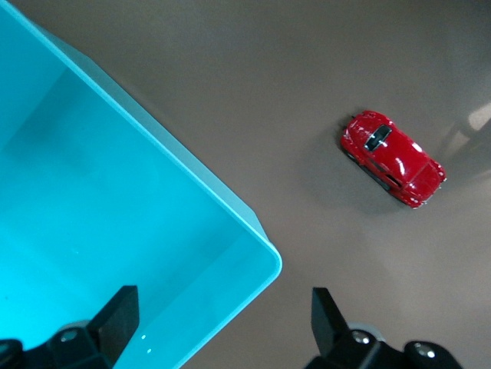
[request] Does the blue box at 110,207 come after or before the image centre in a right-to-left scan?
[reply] after
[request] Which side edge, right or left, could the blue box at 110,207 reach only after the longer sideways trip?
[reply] right
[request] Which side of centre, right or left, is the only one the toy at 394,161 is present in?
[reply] right
